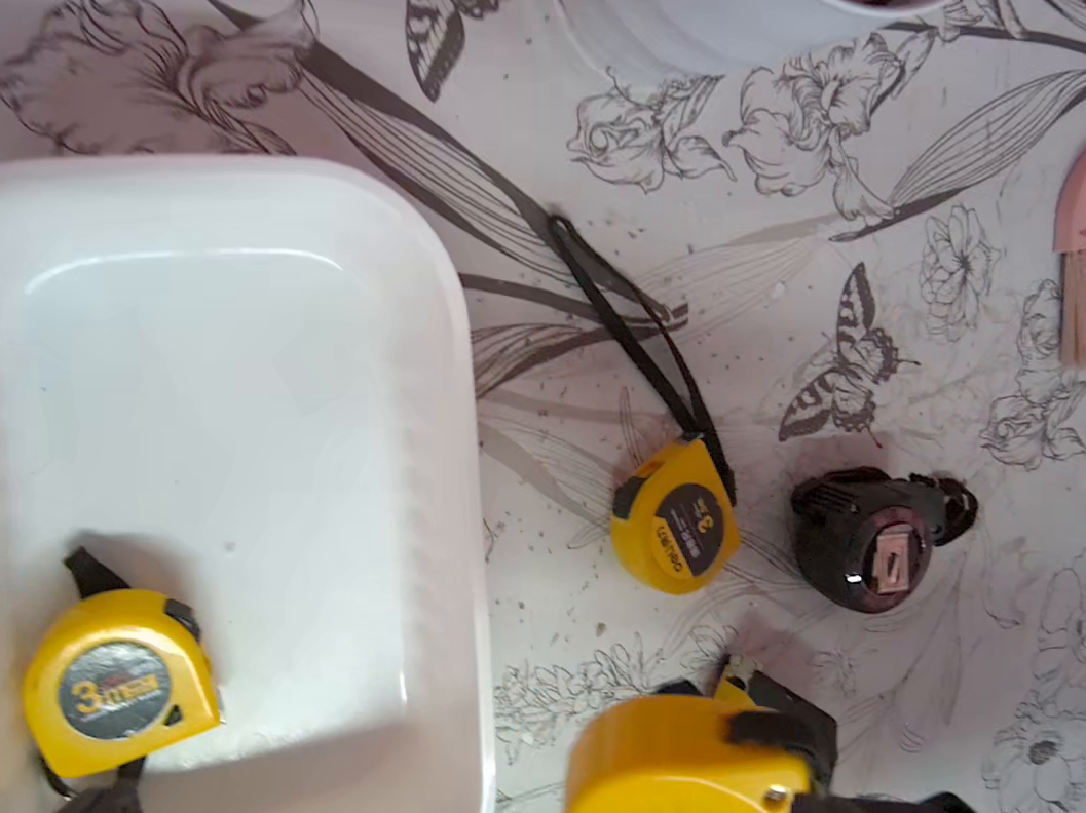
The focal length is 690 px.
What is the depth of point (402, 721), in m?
0.293
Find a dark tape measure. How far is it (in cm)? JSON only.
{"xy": [872, 521], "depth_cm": 31.8}
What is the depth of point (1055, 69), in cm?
35.4
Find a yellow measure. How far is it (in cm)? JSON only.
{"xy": [119, 693], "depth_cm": 23.5}
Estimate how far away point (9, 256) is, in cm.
23.3
